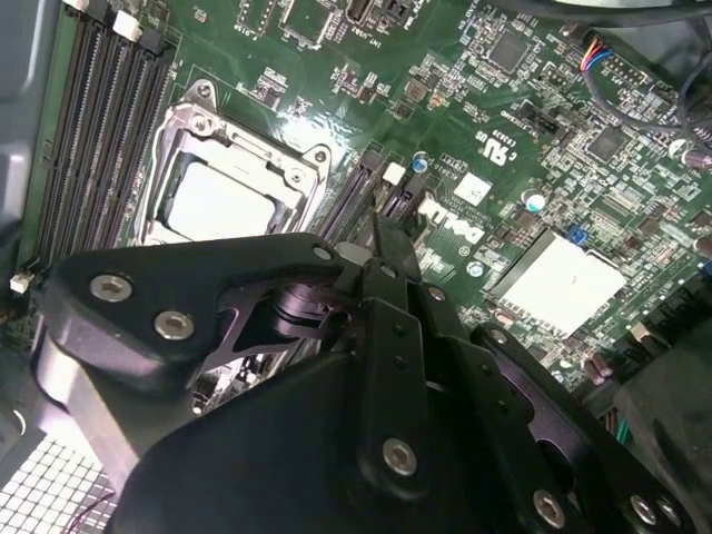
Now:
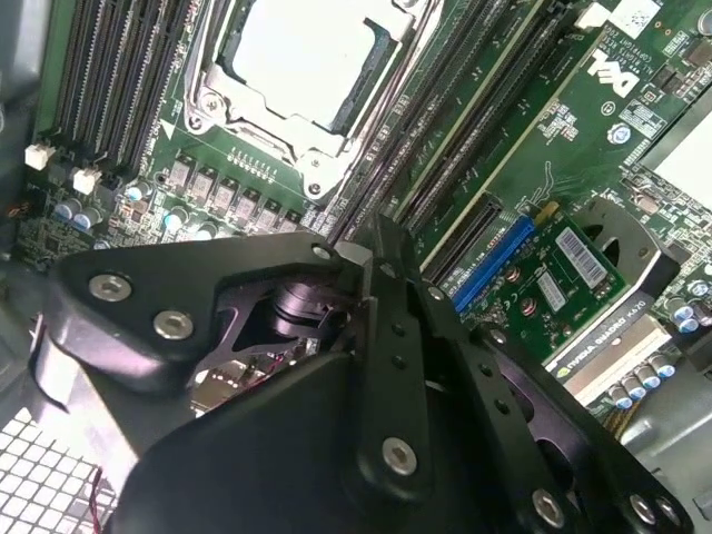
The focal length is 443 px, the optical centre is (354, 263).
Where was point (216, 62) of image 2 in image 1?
[156, 219]
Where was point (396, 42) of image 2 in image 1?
[291, 209]
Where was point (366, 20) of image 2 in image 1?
[266, 195]
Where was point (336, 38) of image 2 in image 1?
[245, 206]
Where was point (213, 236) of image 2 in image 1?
hidden
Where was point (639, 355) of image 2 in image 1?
hidden
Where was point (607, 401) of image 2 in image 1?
hidden
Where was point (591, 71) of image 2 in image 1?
[446, 226]
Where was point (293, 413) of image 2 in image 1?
on the gripper
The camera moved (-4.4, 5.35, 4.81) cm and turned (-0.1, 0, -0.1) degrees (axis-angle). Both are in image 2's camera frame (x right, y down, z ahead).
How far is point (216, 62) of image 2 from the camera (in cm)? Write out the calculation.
In image 1: (156, 219)
Lens distortion: small
Corrected for the turn = (156, 219) rotated by (0.1, 0, 0.1) degrees = (156, 218)
Shift in y = 218 - 62 = 156 px
Pixels from centre = 218 - 263 = -45 px
Depth = (focal length * move down - pixels from centre * move ahead) / shift = (443 * 5.35 - (-45) * 4.81) / 156 = (2370.05 - (-216.45)) / 156 = 2586.5 / 156 = 16.6 cm
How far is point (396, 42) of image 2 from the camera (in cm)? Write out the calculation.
In image 1: (291, 209)
Lens distortion: small
Corrected for the turn = (291, 209) rotated by (0.1, 0, 0.1) degrees = (291, 208)
Shift in y = 208 - 42 = 166 px
Pixels from centre = 208 - 263 = -55 px
Depth = (focal length * move down - pixels from centre * move ahead) / shift = (443 * 5.35 - (-55) * 4.81) / 166 = (2370.05 - (-264.55)) / 166 = 2634.6 / 166 = 15.9 cm
